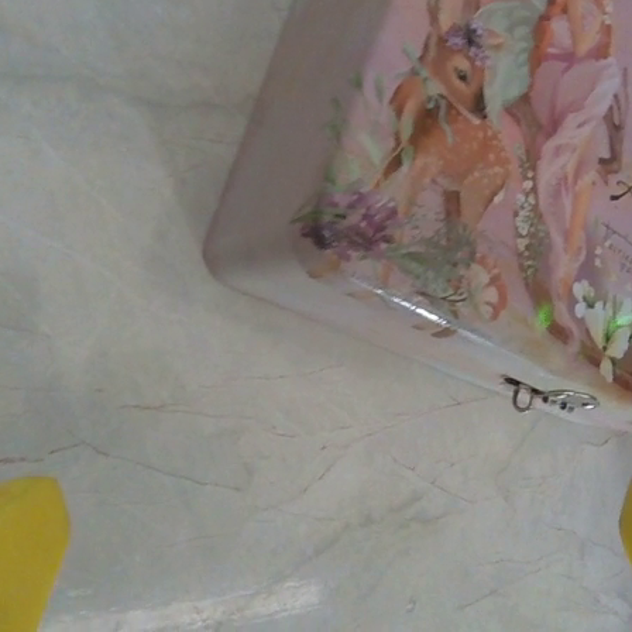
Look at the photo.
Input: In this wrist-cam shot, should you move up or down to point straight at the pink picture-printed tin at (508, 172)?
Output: up
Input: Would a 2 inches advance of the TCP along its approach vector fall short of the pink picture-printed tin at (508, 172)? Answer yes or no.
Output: yes
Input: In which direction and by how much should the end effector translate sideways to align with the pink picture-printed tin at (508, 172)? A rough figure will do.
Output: 2 inches to the right
